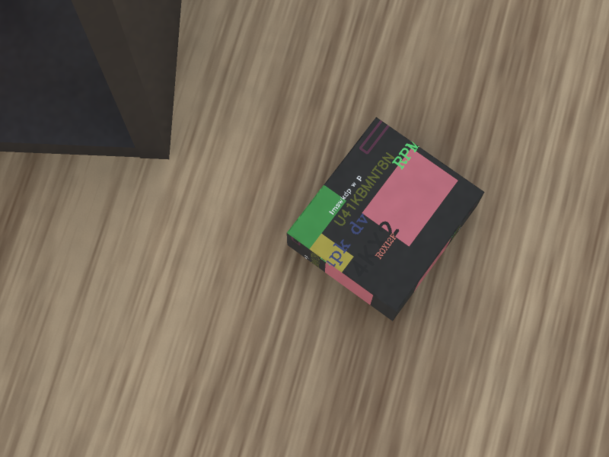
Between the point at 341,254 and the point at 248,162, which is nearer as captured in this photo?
the point at 341,254

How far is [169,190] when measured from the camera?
63.1 centimetres

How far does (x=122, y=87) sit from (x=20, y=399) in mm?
183

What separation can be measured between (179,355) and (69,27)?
196 mm

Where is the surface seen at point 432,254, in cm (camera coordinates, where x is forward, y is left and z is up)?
(59.3, -6.7, -1.3)

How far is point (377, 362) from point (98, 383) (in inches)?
5.87

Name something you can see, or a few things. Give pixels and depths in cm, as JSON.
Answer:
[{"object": "box", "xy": [384, 218], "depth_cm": 59.8}]

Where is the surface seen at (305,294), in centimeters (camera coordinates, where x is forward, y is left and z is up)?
(61.6, -0.1, -3.6)

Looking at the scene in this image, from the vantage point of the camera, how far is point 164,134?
610mm

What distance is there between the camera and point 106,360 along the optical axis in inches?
23.86

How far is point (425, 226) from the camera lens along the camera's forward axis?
597 millimetres

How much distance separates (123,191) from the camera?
2.069 feet

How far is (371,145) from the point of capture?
0.608 m

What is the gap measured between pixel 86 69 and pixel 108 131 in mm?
39

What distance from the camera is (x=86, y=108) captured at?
626mm

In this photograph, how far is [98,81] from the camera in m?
0.630
